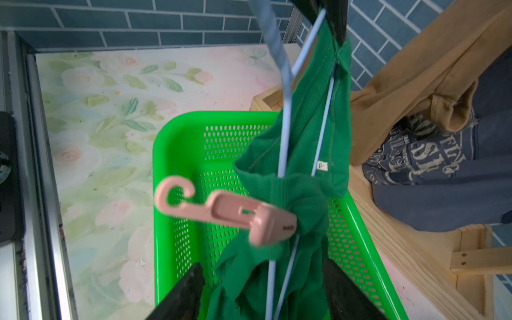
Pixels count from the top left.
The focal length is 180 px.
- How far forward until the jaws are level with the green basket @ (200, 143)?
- 22 cm
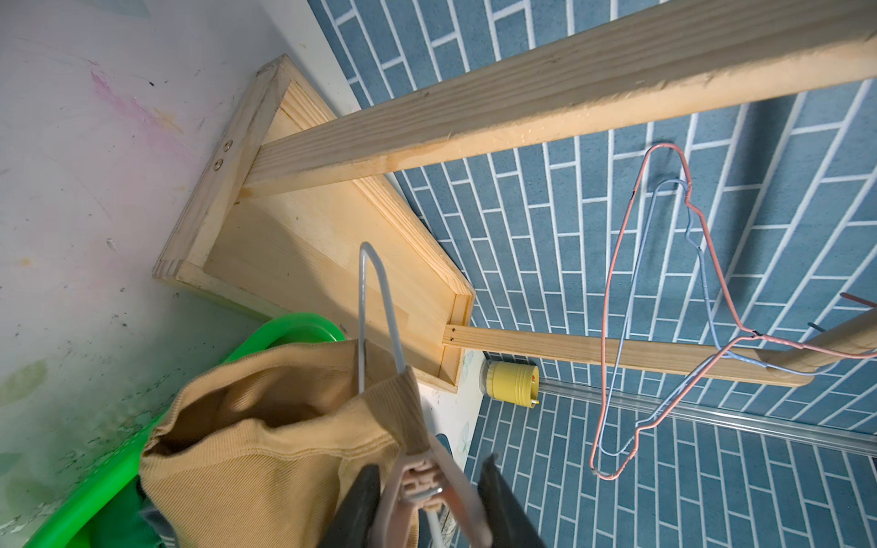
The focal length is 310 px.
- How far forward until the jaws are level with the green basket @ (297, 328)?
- 19 cm
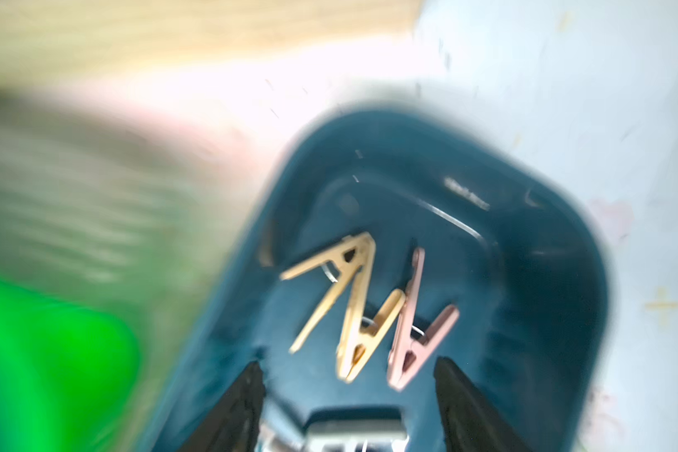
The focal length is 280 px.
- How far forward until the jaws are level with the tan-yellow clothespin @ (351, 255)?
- 9 cm
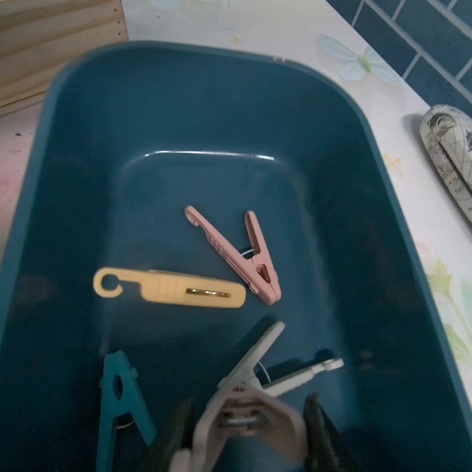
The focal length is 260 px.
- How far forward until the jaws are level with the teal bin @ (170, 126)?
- 13 cm
